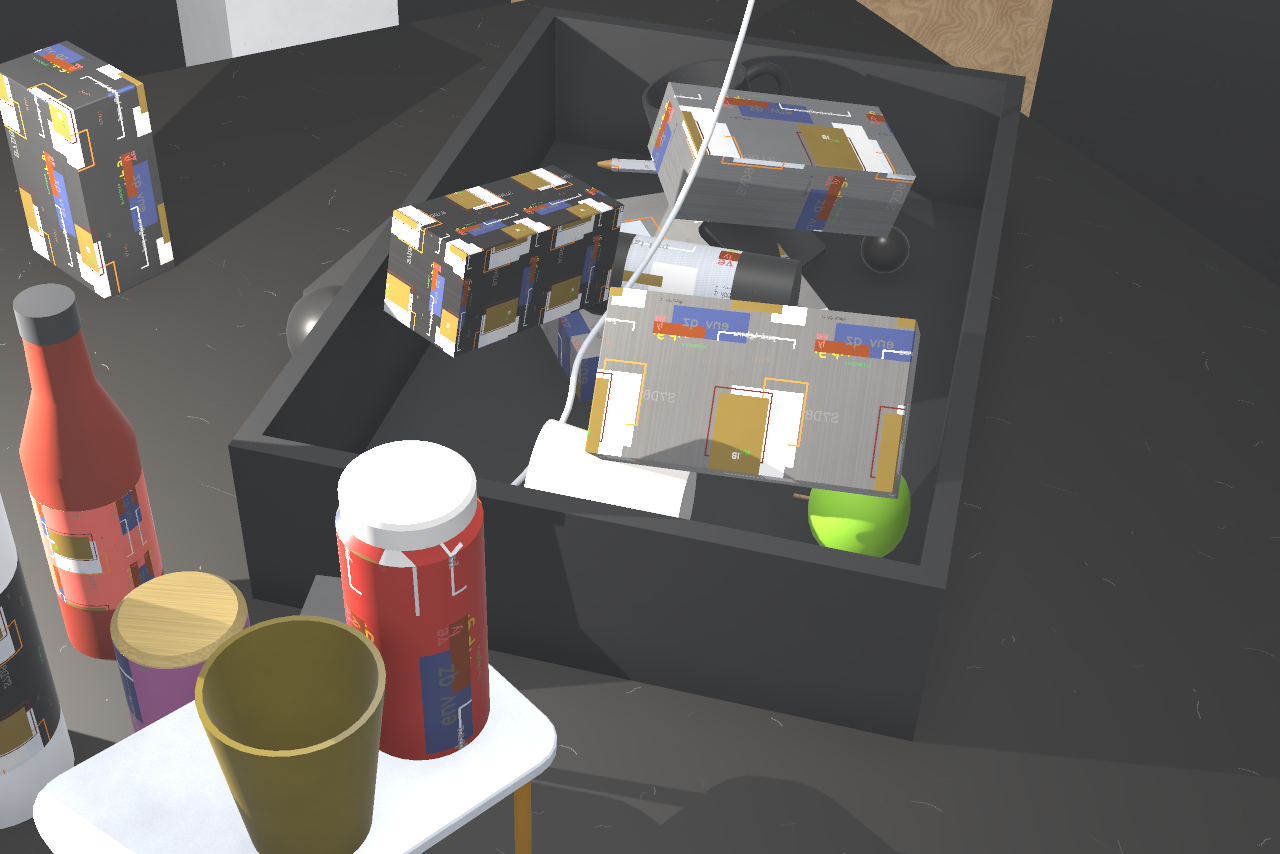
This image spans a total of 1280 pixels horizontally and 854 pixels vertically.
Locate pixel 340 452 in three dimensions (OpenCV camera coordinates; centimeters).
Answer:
(-16.7, 1.4, 90.7)

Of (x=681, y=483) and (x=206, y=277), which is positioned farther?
(x=206, y=277)

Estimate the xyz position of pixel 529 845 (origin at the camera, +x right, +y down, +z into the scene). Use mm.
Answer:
(-55, 210, 815)

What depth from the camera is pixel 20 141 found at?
3.908 ft

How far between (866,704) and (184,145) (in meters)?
0.82

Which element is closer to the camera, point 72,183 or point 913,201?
point 72,183

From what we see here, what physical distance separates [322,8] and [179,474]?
5.007 feet

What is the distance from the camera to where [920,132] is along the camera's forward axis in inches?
52.40

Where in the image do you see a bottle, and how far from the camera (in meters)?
(81, 473), 0.855 meters

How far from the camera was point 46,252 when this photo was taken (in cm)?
125.1

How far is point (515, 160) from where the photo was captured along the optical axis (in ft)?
4.31

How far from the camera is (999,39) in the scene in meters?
2.25

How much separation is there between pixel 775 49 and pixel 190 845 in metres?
0.83

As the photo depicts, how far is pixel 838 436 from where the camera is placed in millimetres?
909

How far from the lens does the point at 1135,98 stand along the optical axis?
9.511 ft

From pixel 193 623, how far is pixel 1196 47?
107.23 inches

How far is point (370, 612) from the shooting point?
700mm

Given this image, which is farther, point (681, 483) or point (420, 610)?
point (681, 483)
